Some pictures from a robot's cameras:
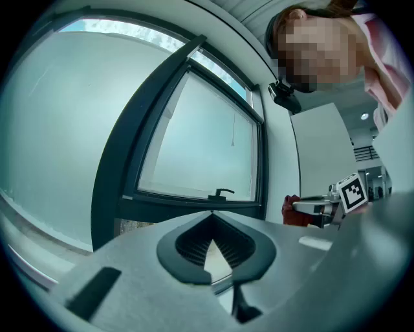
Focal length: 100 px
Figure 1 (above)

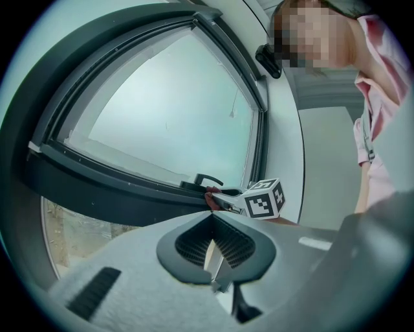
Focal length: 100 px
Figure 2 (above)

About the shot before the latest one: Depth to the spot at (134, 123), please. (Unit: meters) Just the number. 0.256
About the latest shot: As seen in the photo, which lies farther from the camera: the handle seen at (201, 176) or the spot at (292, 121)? spot at (292, 121)
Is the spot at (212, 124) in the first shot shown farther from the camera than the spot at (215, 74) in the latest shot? Yes.
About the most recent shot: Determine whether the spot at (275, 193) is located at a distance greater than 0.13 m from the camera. Yes.
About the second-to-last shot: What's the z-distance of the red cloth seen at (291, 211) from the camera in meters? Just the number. 0.210
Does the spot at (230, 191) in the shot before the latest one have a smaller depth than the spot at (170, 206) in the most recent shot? No.
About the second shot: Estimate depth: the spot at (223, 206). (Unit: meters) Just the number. 0.264
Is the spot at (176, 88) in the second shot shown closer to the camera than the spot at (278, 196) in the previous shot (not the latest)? Yes.
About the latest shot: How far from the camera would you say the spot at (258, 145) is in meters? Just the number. 0.644
